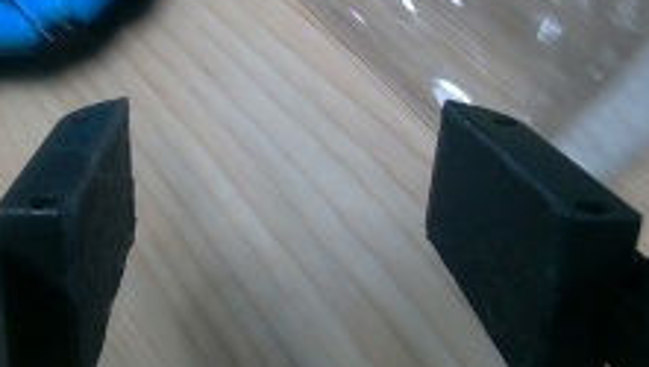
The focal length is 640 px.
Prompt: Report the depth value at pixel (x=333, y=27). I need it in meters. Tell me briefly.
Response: Pixel (x=333, y=27) appears at a camera distance of 0.164 meters.

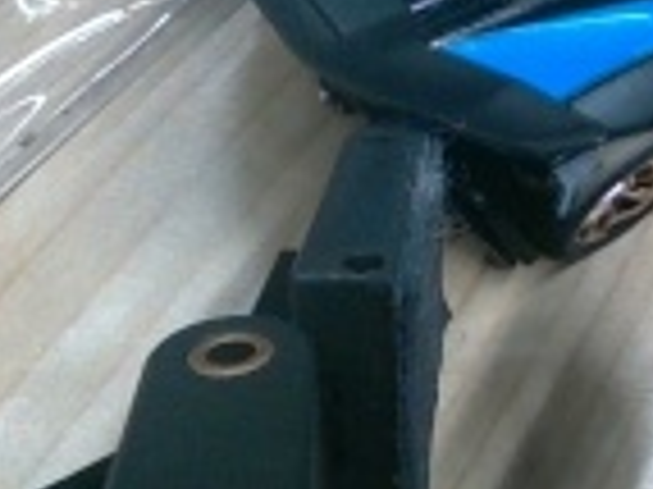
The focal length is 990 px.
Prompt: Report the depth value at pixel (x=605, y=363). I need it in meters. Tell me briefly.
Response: Pixel (x=605, y=363) appears at a camera distance of 0.116 meters.

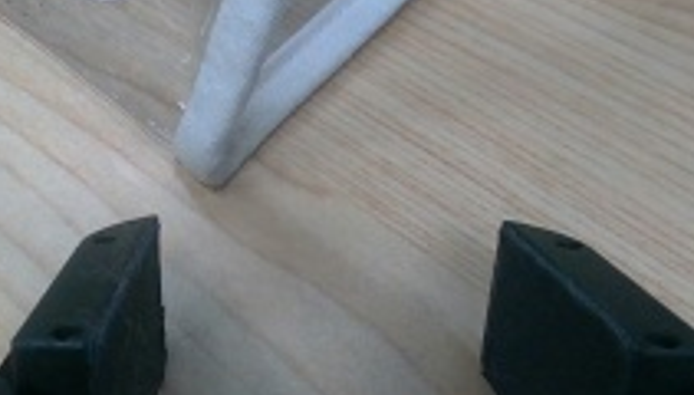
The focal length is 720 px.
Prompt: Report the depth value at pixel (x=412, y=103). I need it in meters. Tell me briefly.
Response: Pixel (x=412, y=103) appears at a camera distance of 0.141 meters.

